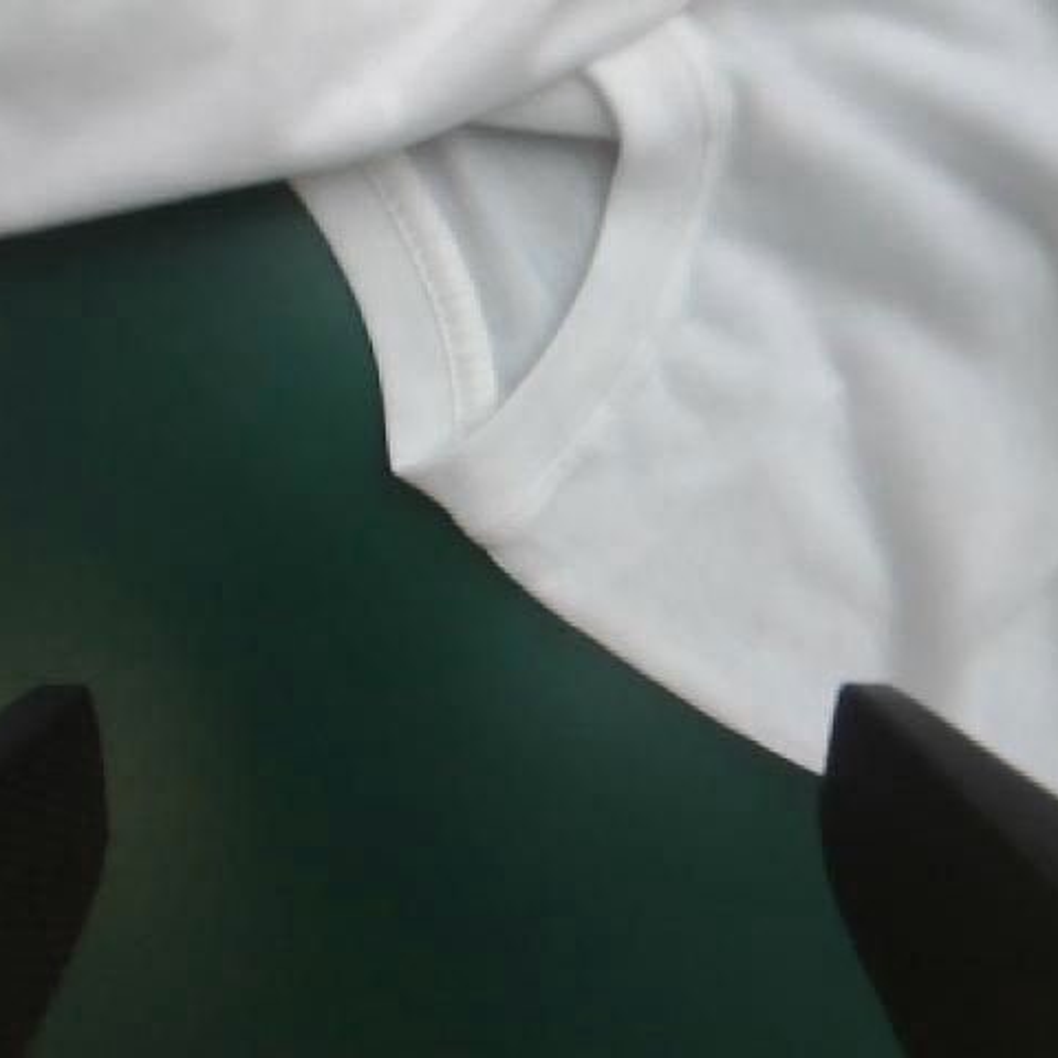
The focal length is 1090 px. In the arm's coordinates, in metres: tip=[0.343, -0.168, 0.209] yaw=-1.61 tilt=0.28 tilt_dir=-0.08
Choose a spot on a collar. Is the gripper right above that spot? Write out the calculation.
Collar: pixel (547, 430)
Where the gripper would land: (461, 568)
Gap right in the image ≈ 0.021 m
Gap up in the image ≈ 0.030 m
Image right, in the arm's axes = (cos(yaw), sin(yaw)) = (cos(-1.61), sin(-1.61)) = (-0.039, -0.999)
Image up, in the arm's axes = (-sin(yaw), cos(yaw)) = (0.999, -0.039)
Move = gap right × image right + gap up × image up = 0.021 × (-0.039, -0.999) + 0.030 × (0.999, -0.039) = (0.029, -0.022) m
New position = tip + move = (0.343, -0.168) + (0.029, -0.022) = (0.372, -0.190) m
Distance to move = √(0.029² + (-0.022)²) = 0.036 m
Lined up (within 0.02 m)? 0.036 ≥ 0.02, so no
